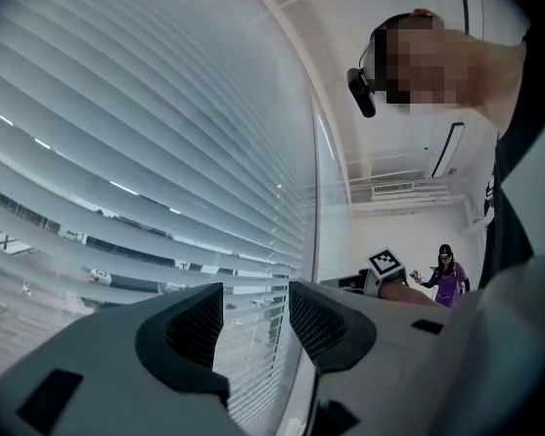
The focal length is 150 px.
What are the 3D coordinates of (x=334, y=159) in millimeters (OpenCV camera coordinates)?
(495, -456, 1093)

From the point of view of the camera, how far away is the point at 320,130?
2.004 feet

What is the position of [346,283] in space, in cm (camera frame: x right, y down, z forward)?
(16.9, 14.8, 30.5)

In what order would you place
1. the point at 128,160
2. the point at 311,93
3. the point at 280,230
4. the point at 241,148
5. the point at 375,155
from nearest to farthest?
the point at 128,160
the point at 241,148
the point at 280,230
the point at 311,93
the point at 375,155

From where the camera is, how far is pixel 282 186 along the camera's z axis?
0.879 feet

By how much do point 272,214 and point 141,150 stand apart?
0.19 m

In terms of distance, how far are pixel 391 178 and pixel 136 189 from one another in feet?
11.88

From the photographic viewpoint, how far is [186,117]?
11.2 centimetres

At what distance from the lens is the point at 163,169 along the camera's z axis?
0.10m

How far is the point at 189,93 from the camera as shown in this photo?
111mm

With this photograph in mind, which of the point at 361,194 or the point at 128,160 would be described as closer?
the point at 128,160

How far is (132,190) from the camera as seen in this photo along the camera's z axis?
7.9 centimetres

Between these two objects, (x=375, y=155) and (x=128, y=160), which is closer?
(x=128, y=160)

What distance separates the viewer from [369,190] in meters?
2.92

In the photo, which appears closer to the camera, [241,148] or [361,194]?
[241,148]

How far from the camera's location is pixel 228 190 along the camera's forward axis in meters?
0.16

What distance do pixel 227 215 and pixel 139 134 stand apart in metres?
0.12

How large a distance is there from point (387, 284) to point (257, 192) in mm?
312

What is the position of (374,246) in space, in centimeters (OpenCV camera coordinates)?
(217.6, 62.2, 285.7)

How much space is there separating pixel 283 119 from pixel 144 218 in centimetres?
33.0

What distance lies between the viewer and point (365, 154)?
2.24m

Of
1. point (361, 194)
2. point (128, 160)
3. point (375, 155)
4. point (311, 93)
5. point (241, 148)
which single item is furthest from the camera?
point (361, 194)

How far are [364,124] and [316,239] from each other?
229.2cm
